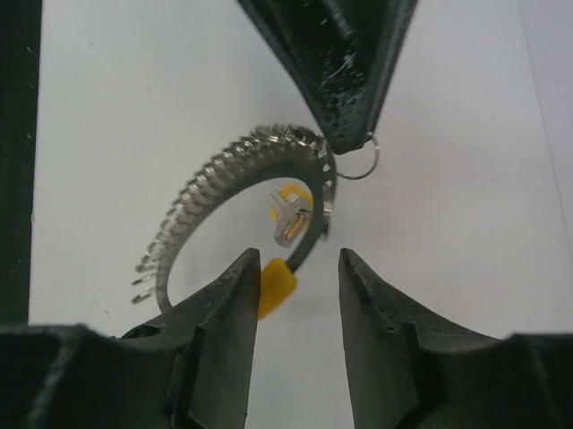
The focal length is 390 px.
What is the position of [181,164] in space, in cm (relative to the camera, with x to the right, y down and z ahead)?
(-8.3, -3.9, 31.0)

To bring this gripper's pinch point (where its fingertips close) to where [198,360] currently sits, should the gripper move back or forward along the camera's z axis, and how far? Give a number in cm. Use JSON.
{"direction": "back", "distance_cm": 9.2}

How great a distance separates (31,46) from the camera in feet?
0.915

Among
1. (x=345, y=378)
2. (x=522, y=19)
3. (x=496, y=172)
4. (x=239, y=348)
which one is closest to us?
(x=239, y=348)

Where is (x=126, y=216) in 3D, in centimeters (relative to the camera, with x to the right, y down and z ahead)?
(-11.5, 0.2, 28.2)

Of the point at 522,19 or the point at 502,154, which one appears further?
the point at 522,19

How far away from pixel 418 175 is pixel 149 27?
0.313 m

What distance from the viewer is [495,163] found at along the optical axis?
52.7 centimetres

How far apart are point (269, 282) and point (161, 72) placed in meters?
0.243

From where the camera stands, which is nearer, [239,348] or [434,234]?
[239,348]

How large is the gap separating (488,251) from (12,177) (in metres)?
0.493

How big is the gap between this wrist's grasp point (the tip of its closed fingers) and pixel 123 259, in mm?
175

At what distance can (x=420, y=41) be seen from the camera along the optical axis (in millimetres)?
499

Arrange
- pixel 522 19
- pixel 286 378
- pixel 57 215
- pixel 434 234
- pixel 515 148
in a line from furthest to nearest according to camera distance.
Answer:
1. pixel 522 19
2. pixel 515 148
3. pixel 434 234
4. pixel 286 378
5. pixel 57 215

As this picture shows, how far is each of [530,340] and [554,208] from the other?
675mm

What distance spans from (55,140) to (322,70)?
224 millimetres

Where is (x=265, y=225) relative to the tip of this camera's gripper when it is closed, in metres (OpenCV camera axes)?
(-0.023, -0.008, 0.184)

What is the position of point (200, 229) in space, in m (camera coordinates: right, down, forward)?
(-0.067, 0.012, 0.306)

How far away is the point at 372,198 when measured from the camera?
1.311 feet

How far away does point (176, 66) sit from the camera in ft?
1.067

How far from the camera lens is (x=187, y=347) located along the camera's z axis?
2.51 inches

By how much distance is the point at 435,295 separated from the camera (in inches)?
16.40

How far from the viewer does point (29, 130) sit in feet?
0.875

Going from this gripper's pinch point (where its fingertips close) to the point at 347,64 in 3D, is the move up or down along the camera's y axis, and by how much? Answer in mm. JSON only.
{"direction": "up", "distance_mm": 65}

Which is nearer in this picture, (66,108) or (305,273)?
(66,108)

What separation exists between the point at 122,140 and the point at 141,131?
0.052 ft

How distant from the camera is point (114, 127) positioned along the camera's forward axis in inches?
11.46
